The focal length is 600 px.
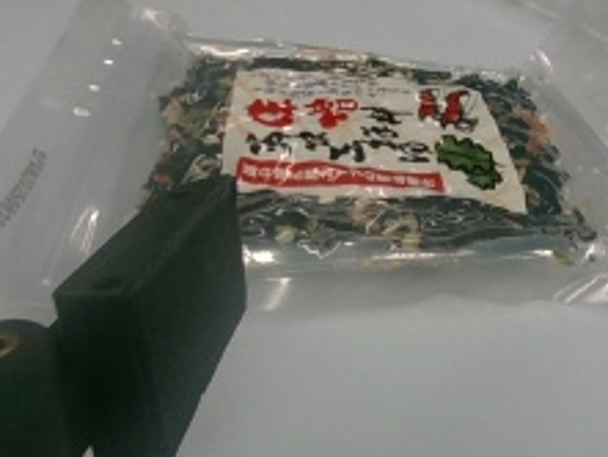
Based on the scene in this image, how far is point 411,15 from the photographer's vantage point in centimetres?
40.8

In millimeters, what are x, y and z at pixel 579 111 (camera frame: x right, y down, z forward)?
(151, -65, 309)

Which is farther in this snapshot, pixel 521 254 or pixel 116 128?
pixel 116 128

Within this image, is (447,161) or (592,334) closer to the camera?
(592,334)

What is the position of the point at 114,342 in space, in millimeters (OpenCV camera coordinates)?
(-21, 13, 71)

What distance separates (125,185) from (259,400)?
0.353ft

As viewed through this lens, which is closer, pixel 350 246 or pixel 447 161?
pixel 350 246

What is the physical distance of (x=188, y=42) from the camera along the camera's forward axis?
0.32 meters

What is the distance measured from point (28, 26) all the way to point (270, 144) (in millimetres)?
197

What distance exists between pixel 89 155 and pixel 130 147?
0.051 ft

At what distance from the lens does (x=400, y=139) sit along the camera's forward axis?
252mm

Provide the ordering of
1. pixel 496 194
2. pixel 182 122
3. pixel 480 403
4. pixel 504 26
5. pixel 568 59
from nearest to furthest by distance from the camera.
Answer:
pixel 480 403
pixel 496 194
pixel 182 122
pixel 568 59
pixel 504 26

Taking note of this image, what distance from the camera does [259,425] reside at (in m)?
0.17

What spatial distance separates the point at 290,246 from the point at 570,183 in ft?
0.44

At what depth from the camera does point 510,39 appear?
0.39m

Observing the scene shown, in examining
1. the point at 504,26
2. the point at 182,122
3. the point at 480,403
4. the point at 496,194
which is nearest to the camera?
the point at 480,403

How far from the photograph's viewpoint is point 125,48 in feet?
0.99

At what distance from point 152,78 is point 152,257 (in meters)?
0.23

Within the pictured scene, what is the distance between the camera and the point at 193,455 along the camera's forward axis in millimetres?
163

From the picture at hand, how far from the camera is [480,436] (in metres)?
0.17

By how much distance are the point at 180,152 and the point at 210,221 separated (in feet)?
0.52

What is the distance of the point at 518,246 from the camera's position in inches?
8.18

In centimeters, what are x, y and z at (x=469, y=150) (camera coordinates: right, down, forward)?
(7.0, -3.3, 24.7)
